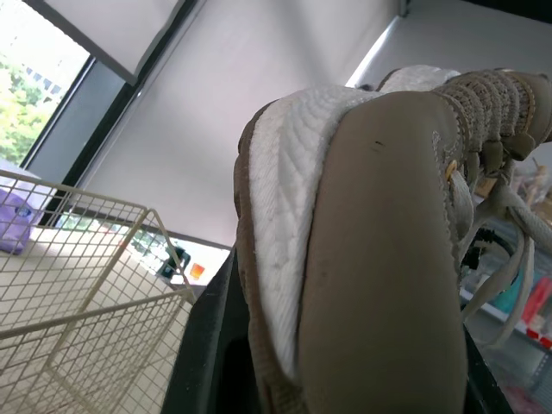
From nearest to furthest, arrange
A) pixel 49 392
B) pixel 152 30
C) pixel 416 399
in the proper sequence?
pixel 416 399 < pixel 49 392 < pixel 152 30

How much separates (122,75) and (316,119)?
3.543 ft

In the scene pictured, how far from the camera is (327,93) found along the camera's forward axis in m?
0.082

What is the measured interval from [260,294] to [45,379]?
1.331 feet

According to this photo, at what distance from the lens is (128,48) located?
3.169 ft

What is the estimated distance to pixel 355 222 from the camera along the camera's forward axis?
0.200 ft

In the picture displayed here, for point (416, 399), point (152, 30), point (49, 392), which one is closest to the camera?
point (416, 399)

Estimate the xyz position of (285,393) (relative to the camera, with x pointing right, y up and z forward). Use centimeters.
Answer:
(0.1, -3.3, 5.7)

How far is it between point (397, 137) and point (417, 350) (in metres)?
0.039

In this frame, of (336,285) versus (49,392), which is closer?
(336,285)

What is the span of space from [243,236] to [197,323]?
0.019 metres

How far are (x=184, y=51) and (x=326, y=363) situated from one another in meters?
1.213

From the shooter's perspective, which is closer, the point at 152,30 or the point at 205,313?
the point at 205,313

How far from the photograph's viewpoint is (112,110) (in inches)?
39.68

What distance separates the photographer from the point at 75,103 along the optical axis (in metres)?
1.040

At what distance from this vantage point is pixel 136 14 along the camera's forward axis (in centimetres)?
94.8

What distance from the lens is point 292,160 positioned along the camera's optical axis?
6.7 centimetres

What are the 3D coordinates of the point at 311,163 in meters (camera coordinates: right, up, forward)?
(0.007, 0.008, 0.067)

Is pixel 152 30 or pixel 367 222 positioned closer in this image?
pixel 367 222

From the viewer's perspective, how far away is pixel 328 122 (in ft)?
0.242

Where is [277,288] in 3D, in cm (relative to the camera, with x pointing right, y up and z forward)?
(0.0, -1.5, 6.2)

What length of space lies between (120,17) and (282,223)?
108.8 cm

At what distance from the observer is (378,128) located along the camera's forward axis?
6.8 centimetres
